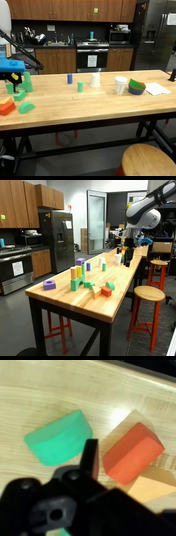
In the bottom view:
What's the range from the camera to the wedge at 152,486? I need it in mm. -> ~361 millimeters
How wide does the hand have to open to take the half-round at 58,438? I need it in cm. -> ~5.3 centimeters
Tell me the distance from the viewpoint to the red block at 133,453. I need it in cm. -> ~33.4 centimeters
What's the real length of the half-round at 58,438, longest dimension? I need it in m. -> ~0.076 meters
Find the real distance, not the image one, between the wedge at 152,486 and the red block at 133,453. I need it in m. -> ~0.062 meters
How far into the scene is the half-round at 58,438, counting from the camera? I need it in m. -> ~0.302 meters
